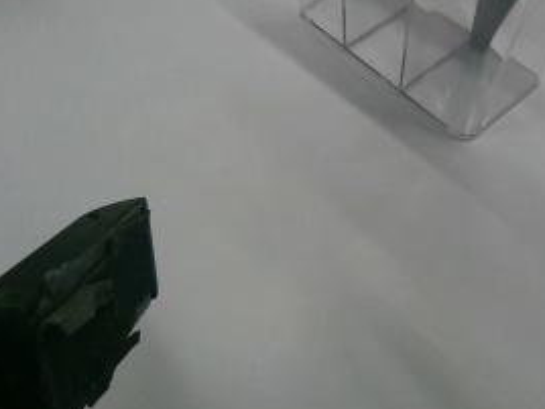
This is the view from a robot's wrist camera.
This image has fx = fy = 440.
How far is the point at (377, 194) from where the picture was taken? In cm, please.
Roughly 19 centimeters

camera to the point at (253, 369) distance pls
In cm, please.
Roughly 17 centimeters

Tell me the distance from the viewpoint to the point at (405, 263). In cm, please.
Roughly 17 centimeters

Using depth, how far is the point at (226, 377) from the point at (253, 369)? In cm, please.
Roughly 1 centimeter

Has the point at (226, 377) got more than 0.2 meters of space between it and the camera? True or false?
False

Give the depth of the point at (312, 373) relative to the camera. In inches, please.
Roughly 6 inches

